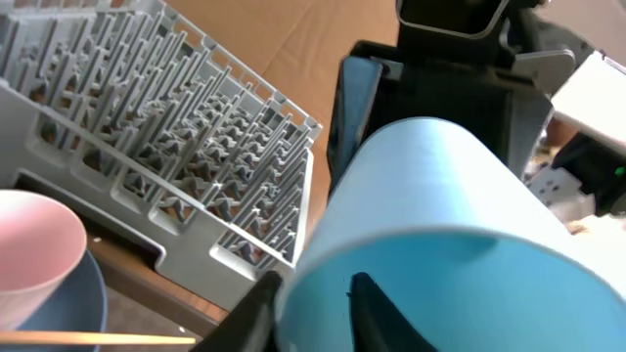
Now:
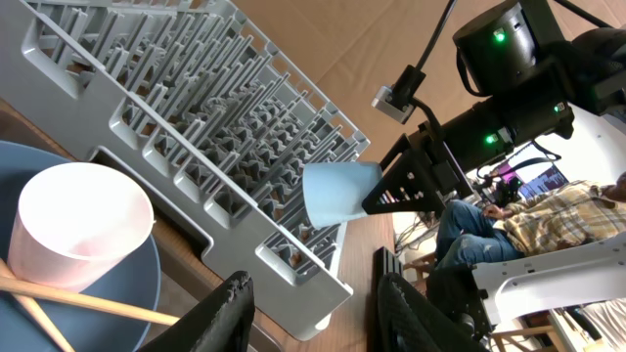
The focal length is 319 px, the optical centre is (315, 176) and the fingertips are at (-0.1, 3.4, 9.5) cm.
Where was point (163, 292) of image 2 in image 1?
[115, 311]
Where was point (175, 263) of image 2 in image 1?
[126, 279]
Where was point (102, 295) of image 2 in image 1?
[42, 327]
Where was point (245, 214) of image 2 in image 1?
[194, 218]
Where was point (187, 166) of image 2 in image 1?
[124, 178]
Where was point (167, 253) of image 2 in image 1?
[115, 270]
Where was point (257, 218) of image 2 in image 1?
[207, 220]
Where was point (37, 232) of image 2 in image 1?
out of view
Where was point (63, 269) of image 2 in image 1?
out of view
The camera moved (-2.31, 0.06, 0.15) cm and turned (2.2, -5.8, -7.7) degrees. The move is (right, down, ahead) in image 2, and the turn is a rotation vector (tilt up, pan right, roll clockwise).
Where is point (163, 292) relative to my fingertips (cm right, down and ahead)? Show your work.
Match in image 1: (115, 311)
Lens distortion: small, but the point shifts too little to triangulate reliably
Depth by eye ≈ 29.7 cm
Right of the camera ≈ -14.3 cm
Down from the camera ≈ 11.0 cm
Offset = (right, down, depth) - fingertips = (-14.3, 11.0, 29.7) - (-0.1, 3.4, 9.5) = (-14.2, 7.6, 20.2) cm
Would closing now pinch that exact spot? no
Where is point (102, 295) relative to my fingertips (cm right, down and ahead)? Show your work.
Match in image 1: (42, 327)
Lens distortion: small
Corrected for the turn = (42, 327) rotated by (-2.2, 5.8, 7.7) degrees = (73, 296)
Parallax in x = 73 - 102 = -29 px
Pixels from centre = 73 - 315 = -242 px
Depth = (focal length × move right - pixels from centre × move ahead) / parallax = (319 × (-2.31) - (-242) × 0.15) / (-29) = (-736.89 - (-36.3)) / (-29) = -700.59 / (-29) = 24.2 cm
Right of the camera ≈ -16.4 cm
Down from the camera ≈ 9.2 cm
Offset = (right, down, depth) - fingertips = (-16.4, 9.2, 24.2) - (-0.1, 3.4, 9.5) = (-16.3, 5.8, 14.7) cm
Would closing now pinch that exact spot? no
